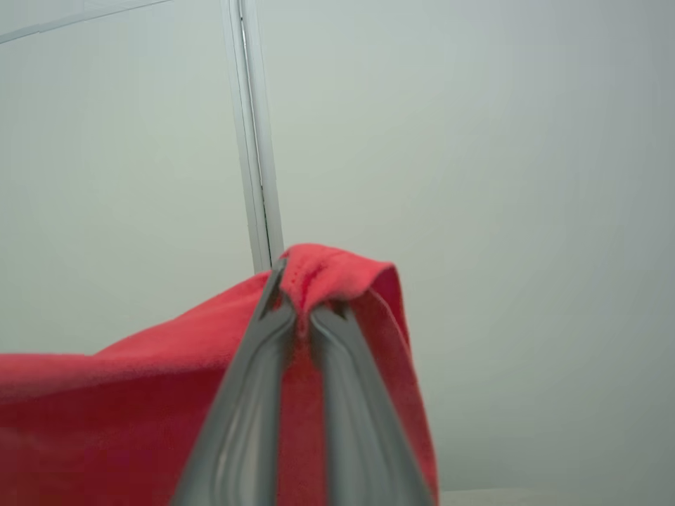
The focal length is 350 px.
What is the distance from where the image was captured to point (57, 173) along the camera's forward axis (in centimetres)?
74.3

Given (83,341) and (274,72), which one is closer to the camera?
(274,72)

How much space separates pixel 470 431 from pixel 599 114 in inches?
26.05

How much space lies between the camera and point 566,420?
0.72 m

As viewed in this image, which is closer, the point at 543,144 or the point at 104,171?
the point at 543,144

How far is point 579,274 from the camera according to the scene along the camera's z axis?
2.241ft

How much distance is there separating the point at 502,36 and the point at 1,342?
4.343 feet

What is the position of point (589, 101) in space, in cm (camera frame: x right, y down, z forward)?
(45.9, -27.7, 64.9)

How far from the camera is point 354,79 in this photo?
67.7cm

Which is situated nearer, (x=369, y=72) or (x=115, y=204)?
(x=369, y=72)

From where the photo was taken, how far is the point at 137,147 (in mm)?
729

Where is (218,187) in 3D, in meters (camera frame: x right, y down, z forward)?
(-0.259, -0.143, 0.725)

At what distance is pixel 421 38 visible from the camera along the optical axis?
65.9cm

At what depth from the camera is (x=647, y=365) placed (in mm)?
692

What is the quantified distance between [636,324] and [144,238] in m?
1.02

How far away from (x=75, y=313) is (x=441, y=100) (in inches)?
36.85

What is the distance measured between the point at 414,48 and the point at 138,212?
671 mm

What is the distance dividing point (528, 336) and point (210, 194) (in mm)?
713

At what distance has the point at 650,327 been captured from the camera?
683 mm

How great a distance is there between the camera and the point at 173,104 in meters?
0.72

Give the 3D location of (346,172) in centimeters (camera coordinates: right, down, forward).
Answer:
(1.6, -16.3, 69.7)
